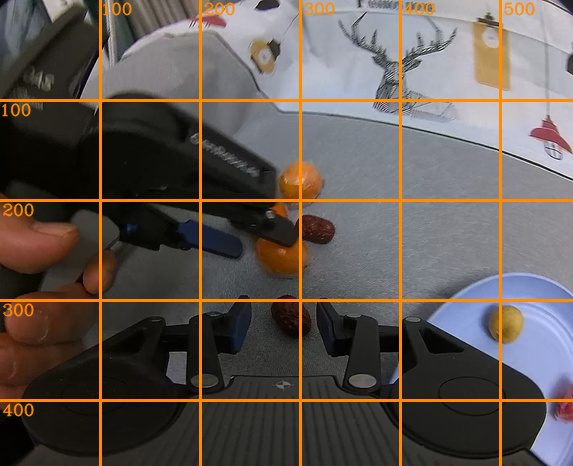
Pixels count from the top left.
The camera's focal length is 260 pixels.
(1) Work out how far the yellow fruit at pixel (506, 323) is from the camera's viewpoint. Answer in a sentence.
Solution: The yellow fruit at pixel (506, 323) appears at a camera distance of 12.3 cm.
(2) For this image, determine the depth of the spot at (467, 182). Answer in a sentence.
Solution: From where the picture was taken, the spot at (467, 182) is about 22.2 cm away.
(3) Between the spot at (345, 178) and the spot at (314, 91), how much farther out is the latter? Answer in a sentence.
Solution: Taking the spot at (345, 178) as the reference, the spot at (314, 91) is farther away by 11.5 cm.
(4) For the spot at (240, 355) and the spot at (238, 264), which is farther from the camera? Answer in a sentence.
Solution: Between the spot at (240, 355) and the spot at (238, 264), the greater distance from the camera belongs to the spot at (238, 264).
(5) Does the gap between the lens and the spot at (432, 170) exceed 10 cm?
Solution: yes
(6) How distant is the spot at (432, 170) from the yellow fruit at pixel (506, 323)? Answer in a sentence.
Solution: Going straight from the yellow fruit at pixel (506, 323) to the spot at (432, 170) covers 17.2 cm.
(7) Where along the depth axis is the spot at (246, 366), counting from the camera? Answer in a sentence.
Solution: Judging by eye, the spot at (246, 366) is 17.6 cm from the camera.
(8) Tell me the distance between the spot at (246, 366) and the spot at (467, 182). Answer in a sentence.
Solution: The spot at (246, 366) and the spot at (467, 182) are 26.3 cm apart.
